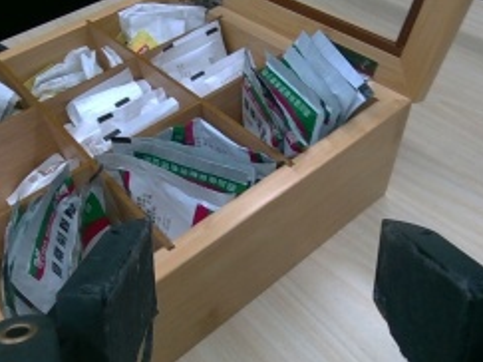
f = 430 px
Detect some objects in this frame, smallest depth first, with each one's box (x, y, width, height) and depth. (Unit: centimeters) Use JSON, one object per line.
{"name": "silver green packet", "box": [2, 169, 107, 147], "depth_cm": 19.2}
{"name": "silver green packet", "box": [111, 137, 145, 58], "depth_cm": 20.7}
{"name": "silver green packet", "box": [97, 151, 138, 90], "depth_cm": 21.2}
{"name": "silver green packet", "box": [260, 54, 66, 91], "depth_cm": 22.2}
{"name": "silver green packet", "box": [157, 117, 119, 64], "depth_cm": 23.5}
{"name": "white packet", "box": [6, 153, 72, 54], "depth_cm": 24.2}
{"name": "white packet", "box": [105, 97, 74, 40], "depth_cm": 24.3}
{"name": "white packet", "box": [66, 80, 85, 45], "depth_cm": 26.7}
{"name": "white packet", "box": [181, 48, 65, 49], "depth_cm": 28.6}
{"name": "white packet", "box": [151, 20, 76, 52], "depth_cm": 29.0}
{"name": "white packet", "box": [159, 38, 68, 42], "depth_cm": 29.5}
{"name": "white packet", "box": [117, 2, 90, 42], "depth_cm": 31.1}

